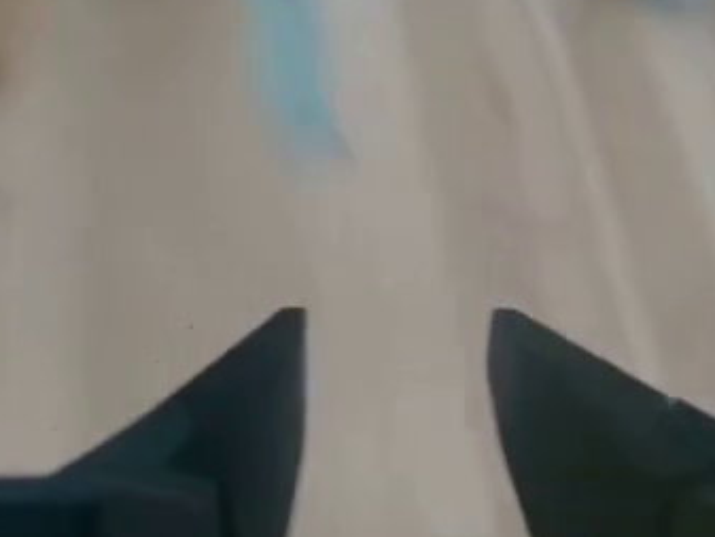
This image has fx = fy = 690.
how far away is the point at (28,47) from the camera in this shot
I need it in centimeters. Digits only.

41.0

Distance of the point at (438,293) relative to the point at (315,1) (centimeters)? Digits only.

20.6

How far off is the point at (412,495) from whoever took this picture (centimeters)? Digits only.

31.5

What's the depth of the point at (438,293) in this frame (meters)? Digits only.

0.351

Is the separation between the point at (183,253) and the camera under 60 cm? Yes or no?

yes

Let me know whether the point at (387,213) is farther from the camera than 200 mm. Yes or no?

yes

